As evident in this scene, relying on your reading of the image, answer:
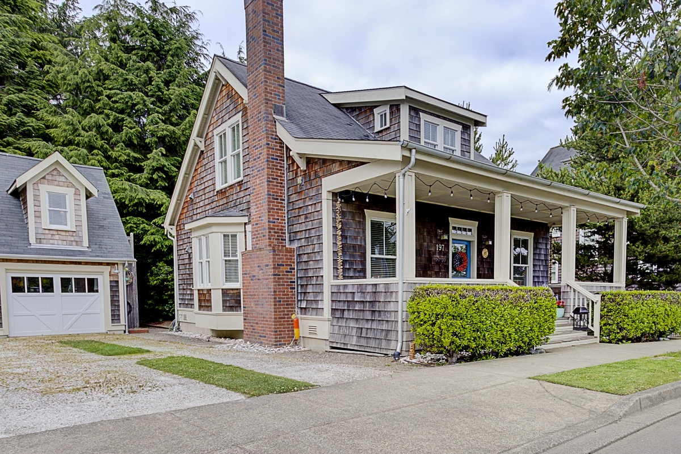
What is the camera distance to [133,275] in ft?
51.9

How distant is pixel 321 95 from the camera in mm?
13734

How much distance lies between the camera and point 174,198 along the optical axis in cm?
1496

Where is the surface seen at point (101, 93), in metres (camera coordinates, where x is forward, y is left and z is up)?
(22.12, 11.98, 6.72)

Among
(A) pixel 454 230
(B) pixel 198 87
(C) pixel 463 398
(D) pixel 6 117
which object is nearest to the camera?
(C) pixel 463 398

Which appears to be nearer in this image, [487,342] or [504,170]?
[487,342]

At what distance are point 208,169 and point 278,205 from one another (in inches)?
173

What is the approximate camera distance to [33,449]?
3.40 metres

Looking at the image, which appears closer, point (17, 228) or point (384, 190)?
point (384, 190)

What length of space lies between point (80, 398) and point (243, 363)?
2797 mm

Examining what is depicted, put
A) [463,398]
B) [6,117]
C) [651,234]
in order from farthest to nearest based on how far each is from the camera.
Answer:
[6,117]
[651,234]
[463,398]

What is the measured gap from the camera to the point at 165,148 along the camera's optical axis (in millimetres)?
22656

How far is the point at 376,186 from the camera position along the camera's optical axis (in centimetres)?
951

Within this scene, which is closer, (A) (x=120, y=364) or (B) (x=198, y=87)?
(A) (x=120, y=364)

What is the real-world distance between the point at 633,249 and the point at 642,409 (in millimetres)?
12767

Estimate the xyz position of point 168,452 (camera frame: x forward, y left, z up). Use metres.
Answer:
(3.36, 1.31, -1.72)

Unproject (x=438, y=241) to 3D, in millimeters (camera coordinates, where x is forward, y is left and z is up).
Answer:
(12133, -2695, -391)

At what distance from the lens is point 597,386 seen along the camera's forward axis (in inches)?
208

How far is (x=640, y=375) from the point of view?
5.91 meters

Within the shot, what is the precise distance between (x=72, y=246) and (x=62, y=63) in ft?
44.6

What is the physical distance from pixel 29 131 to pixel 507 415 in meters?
24.5

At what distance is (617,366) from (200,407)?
605 centimetres

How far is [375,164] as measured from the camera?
8.04 metres
